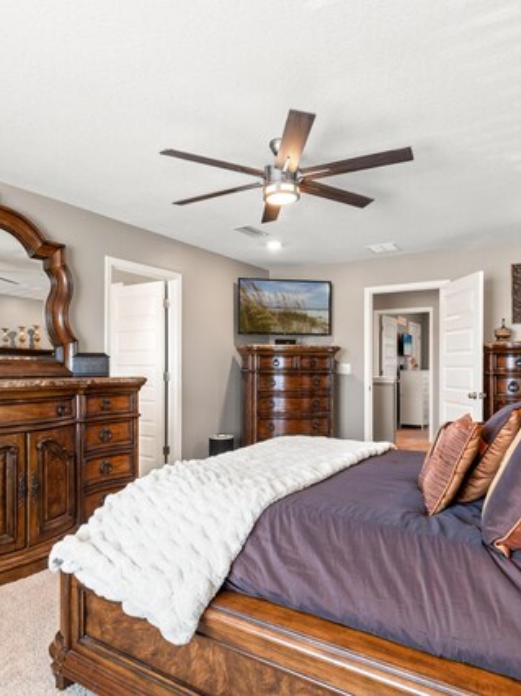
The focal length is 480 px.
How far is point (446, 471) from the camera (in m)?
1.570
